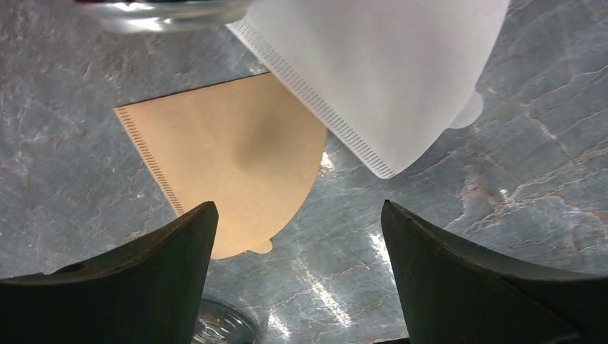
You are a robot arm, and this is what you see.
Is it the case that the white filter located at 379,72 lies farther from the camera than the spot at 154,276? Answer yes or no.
Yes.
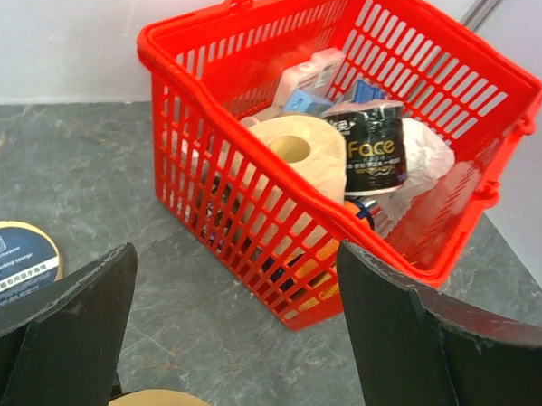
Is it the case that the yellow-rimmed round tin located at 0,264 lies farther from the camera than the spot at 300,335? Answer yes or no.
No.
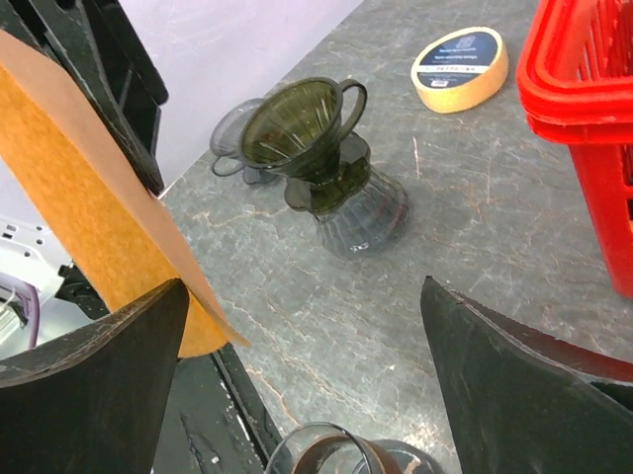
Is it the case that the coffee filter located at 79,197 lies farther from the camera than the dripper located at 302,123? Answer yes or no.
No.
